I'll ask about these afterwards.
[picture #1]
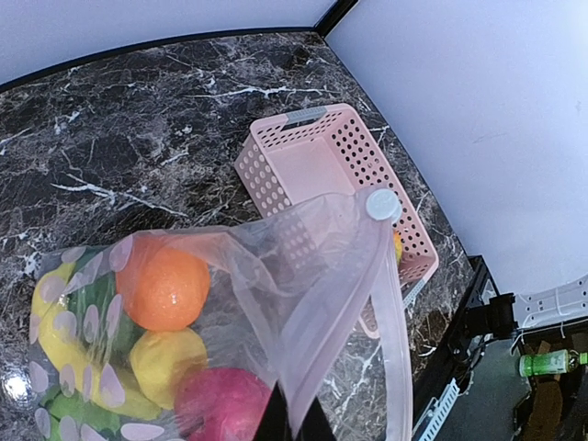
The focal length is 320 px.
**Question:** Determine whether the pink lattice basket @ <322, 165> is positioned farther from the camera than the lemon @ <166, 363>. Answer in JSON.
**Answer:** {"answer": true}

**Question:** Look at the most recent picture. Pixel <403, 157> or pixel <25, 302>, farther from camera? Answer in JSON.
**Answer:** {"answer": "pixel <403, 157>"}

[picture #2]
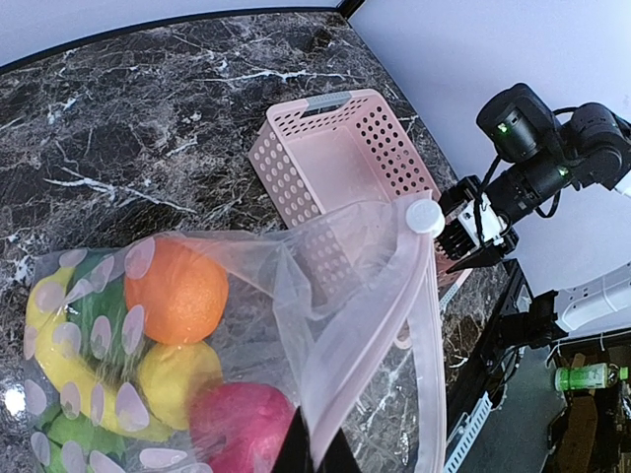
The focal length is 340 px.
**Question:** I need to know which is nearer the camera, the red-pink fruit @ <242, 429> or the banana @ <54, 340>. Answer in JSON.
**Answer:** {"answer": "red-pink fruit"}

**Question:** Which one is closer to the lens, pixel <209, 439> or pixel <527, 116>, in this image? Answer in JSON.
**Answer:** {"answer": "pixel <209, 439>"}

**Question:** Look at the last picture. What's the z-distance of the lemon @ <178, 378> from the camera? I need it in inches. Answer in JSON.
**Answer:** {"answer_in": 8.1}

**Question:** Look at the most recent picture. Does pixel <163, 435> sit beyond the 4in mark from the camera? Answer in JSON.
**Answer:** {"answer": true}

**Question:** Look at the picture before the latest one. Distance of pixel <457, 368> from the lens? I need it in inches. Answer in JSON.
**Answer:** {"answer_in": 20.8}

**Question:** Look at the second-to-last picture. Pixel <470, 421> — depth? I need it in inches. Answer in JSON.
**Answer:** {"answer_in": 19.8}

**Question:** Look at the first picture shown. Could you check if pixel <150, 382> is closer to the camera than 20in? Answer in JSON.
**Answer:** {"answer": true}

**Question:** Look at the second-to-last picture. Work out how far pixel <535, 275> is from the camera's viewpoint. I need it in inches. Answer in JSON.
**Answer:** {"answer_in": 24.1}

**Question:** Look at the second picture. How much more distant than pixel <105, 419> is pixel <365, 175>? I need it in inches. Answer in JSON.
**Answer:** {"answer_in": 12.0}

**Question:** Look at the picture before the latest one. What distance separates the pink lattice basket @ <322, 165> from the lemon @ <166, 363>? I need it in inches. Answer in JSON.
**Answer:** {"answer_in": 15.4}

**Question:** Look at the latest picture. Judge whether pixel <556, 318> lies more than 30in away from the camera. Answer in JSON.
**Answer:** {"answer": false}

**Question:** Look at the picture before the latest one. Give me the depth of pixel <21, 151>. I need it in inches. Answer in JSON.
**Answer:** {"answer_in": 10.9}

